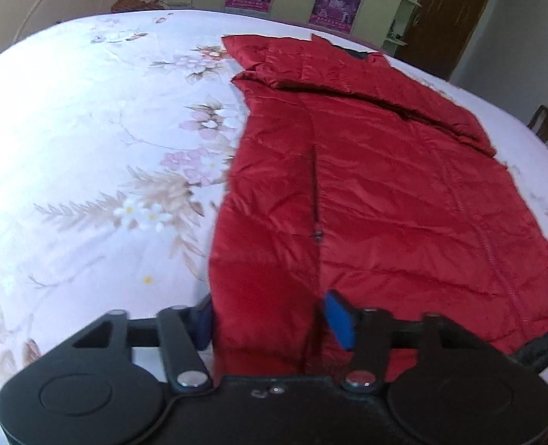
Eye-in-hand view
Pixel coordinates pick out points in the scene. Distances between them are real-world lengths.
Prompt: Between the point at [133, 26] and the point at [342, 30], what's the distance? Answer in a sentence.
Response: In the real scene, the point at [133, 26] and the point at [342, 30] are separated by 90.1 in, point to point.

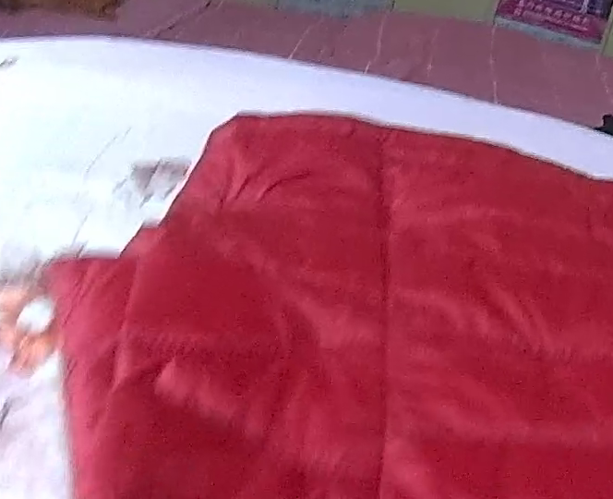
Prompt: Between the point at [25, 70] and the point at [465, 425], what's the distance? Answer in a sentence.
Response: In the real scene, the point at [25, 70] and the point at [465, 425] are separated by 17.3 in, point to point.

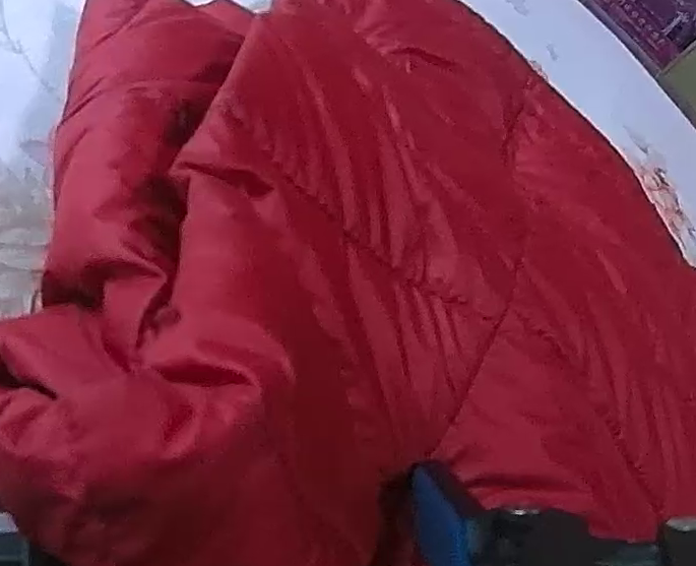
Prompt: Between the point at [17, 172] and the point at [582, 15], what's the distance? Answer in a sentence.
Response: In the real scene, the point at [17, 172] and the point at [582, 15] are separated by 23.7 in, point to point.

